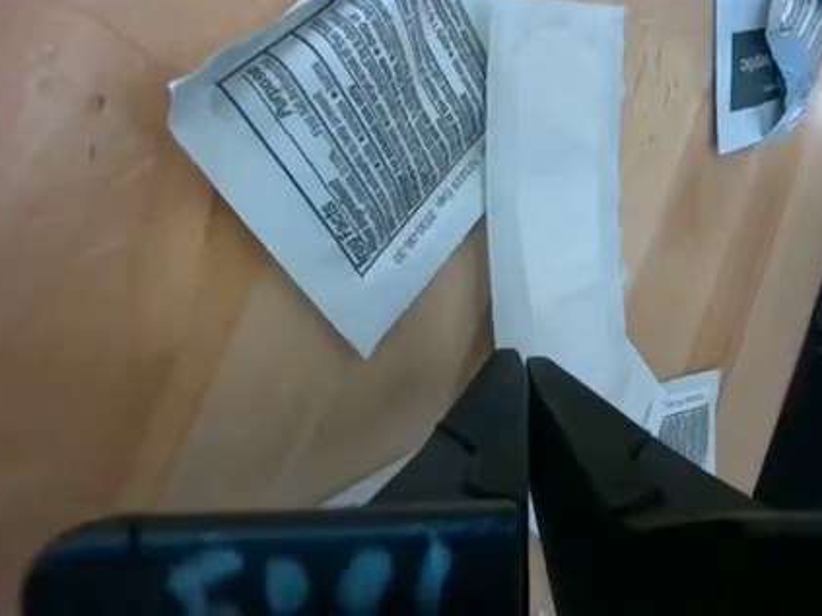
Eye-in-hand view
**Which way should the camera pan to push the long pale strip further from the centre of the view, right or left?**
left

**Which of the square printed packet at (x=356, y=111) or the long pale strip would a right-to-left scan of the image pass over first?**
the long pale strip

